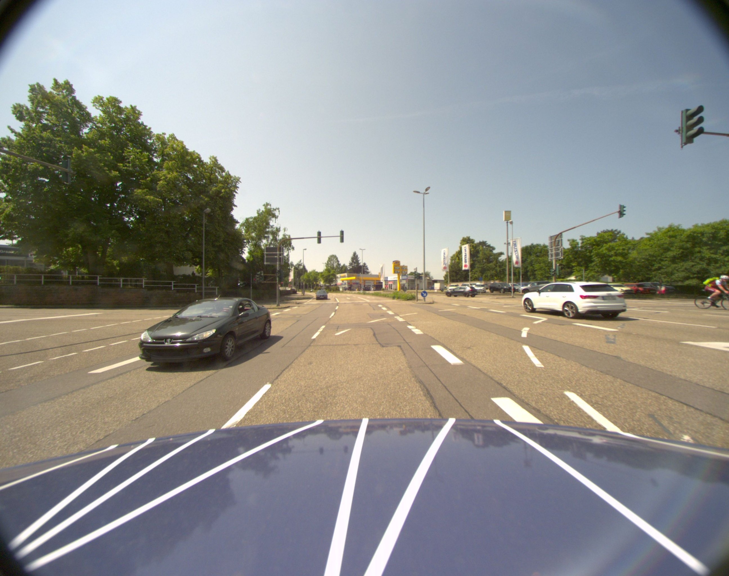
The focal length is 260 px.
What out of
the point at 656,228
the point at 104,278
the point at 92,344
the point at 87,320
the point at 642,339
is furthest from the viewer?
the point at 656,228

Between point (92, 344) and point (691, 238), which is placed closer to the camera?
point (92, 344)

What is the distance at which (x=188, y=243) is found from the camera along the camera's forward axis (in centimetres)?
2686

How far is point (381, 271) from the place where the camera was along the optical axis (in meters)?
74.7

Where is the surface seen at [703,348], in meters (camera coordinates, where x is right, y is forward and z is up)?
(7.98, 6.05, -1.36)

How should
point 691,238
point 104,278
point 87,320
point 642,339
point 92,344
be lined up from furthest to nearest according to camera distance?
point 691,238 → point 104,278 → point 87,320 → point 92,344 → point 642,339

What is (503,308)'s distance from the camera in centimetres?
1716

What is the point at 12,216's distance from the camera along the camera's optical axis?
20.5 m

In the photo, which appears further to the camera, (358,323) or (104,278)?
(104,278)

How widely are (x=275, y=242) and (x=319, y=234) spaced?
21436mm

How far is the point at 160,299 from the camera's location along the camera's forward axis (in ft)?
82.5

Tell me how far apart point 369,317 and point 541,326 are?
777 cm

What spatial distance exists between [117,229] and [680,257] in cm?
6160

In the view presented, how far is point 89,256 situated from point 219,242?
1187 centimetres

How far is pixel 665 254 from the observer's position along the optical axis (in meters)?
30.0

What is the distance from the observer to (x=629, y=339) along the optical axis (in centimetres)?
714

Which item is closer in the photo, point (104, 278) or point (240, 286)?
point (104, 278)

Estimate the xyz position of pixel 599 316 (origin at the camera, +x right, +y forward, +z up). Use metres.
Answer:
(8.66, 9.48, -0.94)

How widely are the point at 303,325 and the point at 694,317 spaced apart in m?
16.9

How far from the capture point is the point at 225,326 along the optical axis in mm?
5784

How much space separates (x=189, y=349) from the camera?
492 cm

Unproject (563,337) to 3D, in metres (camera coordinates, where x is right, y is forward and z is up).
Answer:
(5.89, 7.62, -1.38)

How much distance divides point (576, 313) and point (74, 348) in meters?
17.6
